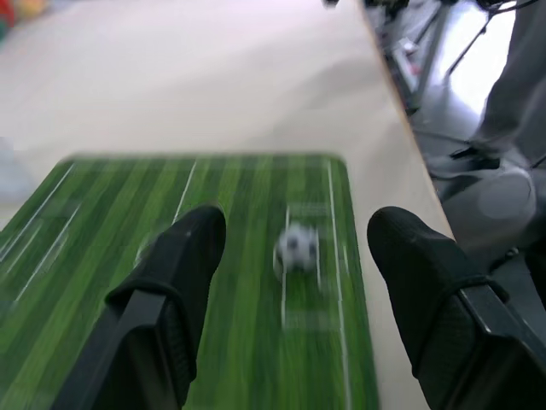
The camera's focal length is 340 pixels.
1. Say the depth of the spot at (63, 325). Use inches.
Its depth is about 7.2 inches.
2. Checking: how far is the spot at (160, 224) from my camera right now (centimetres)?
Estimated at 22.8 centimetres.
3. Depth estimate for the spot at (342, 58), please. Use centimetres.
The spot at (342, 58) sits about 38.3 centimetres away.
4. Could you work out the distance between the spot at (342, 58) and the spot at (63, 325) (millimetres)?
I'd say 364 millimetres.
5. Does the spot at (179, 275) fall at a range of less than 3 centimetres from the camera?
no
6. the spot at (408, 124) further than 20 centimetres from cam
yes
